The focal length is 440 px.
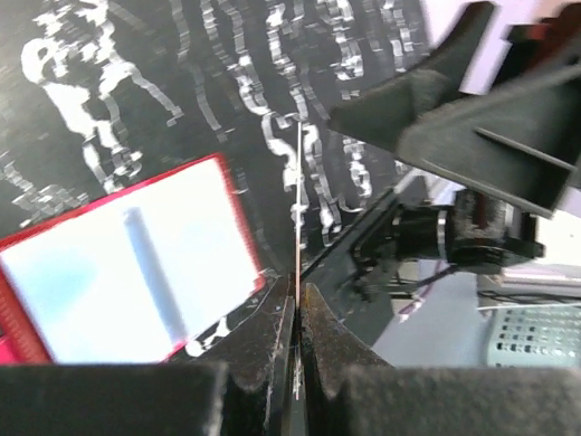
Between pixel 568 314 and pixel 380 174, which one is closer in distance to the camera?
pixel 380 174

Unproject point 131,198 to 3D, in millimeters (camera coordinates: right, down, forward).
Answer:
(-90, -11, 252)

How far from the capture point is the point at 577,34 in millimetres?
187

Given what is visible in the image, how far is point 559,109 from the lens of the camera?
190 mm

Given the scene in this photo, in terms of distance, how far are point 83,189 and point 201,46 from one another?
13.1 cm

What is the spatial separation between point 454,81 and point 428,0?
432 millimetres

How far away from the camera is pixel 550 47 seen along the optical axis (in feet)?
0.720

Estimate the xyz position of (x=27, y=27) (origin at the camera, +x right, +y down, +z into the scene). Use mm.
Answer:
(-128, -93, 219)

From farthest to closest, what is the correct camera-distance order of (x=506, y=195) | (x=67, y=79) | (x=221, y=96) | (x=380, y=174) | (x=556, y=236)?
(x=380, y=174), (x=556, y=236), (x=221, y=96), (x=67, y=79), (x=506, y=195)

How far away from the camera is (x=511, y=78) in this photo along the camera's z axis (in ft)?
0.807

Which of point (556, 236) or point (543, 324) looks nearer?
point (556, 236)

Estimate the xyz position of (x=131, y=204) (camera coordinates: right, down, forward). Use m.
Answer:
(-0.090, -0.008, 0.250)

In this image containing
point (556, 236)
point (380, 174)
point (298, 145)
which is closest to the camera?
point (298, 145)

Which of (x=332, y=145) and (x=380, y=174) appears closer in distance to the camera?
(x=332, y=145)

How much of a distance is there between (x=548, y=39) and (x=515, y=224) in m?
0.227

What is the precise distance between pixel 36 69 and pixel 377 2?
15.54 inches

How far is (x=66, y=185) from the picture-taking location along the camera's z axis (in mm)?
230

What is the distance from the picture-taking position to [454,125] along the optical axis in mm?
180

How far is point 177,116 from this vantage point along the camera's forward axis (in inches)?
11.21

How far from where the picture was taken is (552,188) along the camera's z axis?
0.193m

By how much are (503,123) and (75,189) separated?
0.692ft

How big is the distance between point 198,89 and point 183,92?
0.041ft

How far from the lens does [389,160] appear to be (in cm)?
51.0
